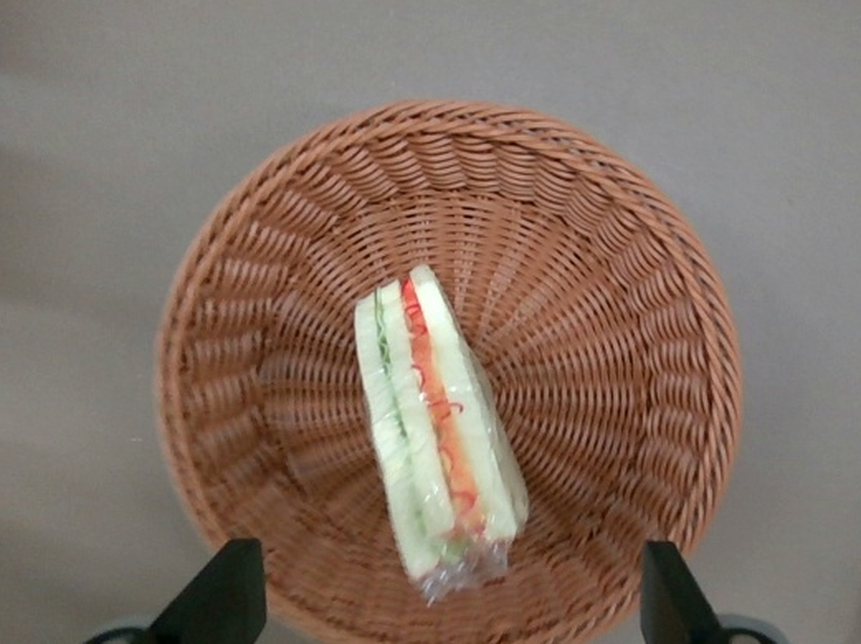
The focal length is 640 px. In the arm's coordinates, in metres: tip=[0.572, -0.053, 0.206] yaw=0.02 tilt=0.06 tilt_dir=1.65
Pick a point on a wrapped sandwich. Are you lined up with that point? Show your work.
Wrapped sandwich: pixel (438, 436)
Going straight down, the gripper lands at: (476, 440)
Gap right in the picture: about -0.016 m
Gap up in the picture: about 0.000 m
Picture right, in the arm's axes = (cos(yaw), sin(yaw)) = (cos(0.02), sin(0.02)) = (1.000, 0.020)
Picture up, in the arm's axes = (-sin(yaw), cos(yaw)) = (-0.020, 1.000)
Move = gap right * picture right + gap up * picture up = -0.016 * (1.000, 0.020) + 0.000 * (-0.020, 1.000) = (-0.016, 0.000) m
Goal = tip + move = (0.572, -0.053) + (-0.016, 0.000) = (0.556, -0.053) m
Length of the move = sqrt((-0.016)^2 + 0.000^2) = 0.016 m
Lined up (within 0.02 m)? 0.016 < 0.02, so yes
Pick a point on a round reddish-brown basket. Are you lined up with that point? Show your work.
Round reddish-brown basket: pixel (633, 271)
Going straight down, the gripper lands at: (476, 440)
Gap right in the picture: about 0.081 m
Gap up in the picture: about 0.070 m
Picture right, in the arm's axes = (cos(yaw), sin(yaw)) = (cos(0.02), sin(0.02)) = (1.000, 0.020)
Picture up, in the arm's axes = (-sin(yaw), cos(yaw)) = (-0.020, 1.000)
Move = gap right * picture right + gap up * picture up = 0.081 * (1.000, 0.020) + 0.070 * (-0.020, 1.000) = (0.080, 0.072) m
Goal = tip + move = (0.572, -0.053) + (0.080, 0.072) = (0.652, 0.019) m
Length of the move = sqrt(0.080^2 + 0.072^2) = 0.108 m
Lined up (within 0.02 m)? 0.108 >= 0.02, so no
